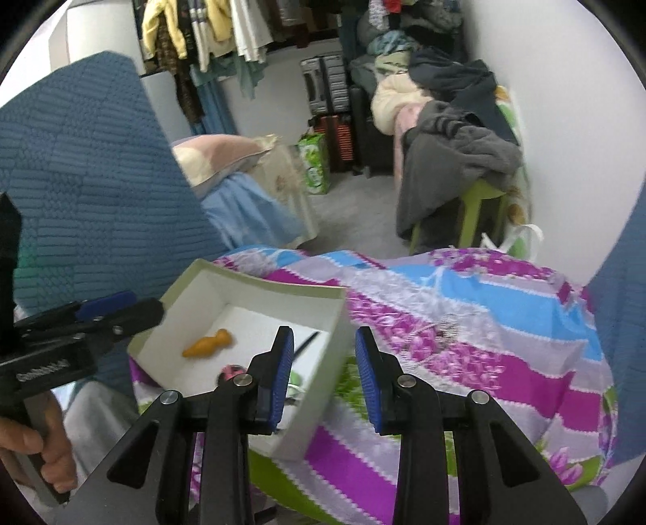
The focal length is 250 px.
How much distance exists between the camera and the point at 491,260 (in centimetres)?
35.8

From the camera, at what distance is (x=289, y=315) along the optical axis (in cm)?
33.8

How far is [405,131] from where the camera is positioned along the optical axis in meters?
0.758

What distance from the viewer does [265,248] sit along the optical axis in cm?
43.9

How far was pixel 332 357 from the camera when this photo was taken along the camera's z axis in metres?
0.230

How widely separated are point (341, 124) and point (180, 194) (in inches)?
51.71

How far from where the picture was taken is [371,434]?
0.227 meters

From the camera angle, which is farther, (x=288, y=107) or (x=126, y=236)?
(x=288, y=107)

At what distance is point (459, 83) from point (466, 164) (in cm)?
49.1

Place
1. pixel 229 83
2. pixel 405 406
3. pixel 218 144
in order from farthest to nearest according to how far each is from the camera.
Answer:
pixel 229 83, pixel 218 144, pixel 405 406

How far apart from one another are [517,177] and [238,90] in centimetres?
225.6

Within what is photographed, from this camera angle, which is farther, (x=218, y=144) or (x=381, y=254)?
(x=381, y=254)

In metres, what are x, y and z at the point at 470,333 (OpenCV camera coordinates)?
(0.207, 0.089, 0.291)

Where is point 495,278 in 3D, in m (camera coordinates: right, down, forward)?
(0.278, 0.014, 0.325)

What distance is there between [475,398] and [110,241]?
395 millimetres

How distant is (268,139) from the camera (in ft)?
2.302

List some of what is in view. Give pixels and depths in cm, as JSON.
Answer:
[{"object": "grey garment", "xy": [451, 161], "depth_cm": 52.9}, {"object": "green stool", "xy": [468, 217], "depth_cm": 59.9}, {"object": "green bag", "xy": [315, 161], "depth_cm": 129.3}, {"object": "floral bedspread", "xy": [464, 323], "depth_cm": 30.3}]

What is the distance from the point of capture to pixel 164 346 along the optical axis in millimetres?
294
